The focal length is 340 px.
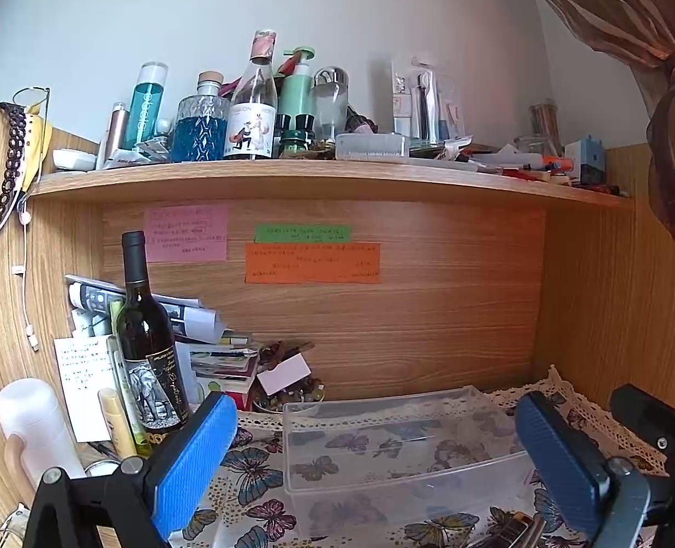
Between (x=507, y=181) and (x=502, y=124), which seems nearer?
(x=507, y=181)

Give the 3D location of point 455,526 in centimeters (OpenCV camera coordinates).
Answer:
(10.9, 24.8, 24.5)

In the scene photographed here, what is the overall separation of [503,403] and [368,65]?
614 mm

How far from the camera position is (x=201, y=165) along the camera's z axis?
0.886ft

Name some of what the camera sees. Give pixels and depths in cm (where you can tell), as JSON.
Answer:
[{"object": "dark lighter-like case", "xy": [502, 544], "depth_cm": 20.2}, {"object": "wine bottle", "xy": [145, 345], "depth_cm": 31.0}, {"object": "clear plastic bin", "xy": [404, 454]}, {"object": "butterfly cloth", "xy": [257, 470], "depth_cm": 33.8}, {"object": "crowded shelf", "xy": [322, 173], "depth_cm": 28.3}, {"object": "white bottle", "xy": [36, 427]}]

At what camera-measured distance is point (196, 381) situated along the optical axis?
0.386 m

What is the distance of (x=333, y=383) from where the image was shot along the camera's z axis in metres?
0.535

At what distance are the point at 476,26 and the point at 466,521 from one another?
797 mm

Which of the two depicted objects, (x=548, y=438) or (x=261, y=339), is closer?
(x=548, y=438)

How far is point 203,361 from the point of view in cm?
38.7

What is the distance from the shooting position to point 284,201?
49.0 centimetres

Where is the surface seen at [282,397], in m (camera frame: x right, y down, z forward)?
(-0.080, 0.172, 0.445)

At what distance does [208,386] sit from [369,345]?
26.3cm

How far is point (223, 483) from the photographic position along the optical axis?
1.020 ft

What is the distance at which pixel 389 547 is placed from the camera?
0.228m

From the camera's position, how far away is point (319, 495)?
0.769 ft

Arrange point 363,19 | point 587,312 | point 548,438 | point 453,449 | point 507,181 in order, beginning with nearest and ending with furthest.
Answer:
point 548,438 < point 507,181 < point 453,449 < point 587,312 < point 363,19

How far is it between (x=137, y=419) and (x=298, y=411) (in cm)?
22.3
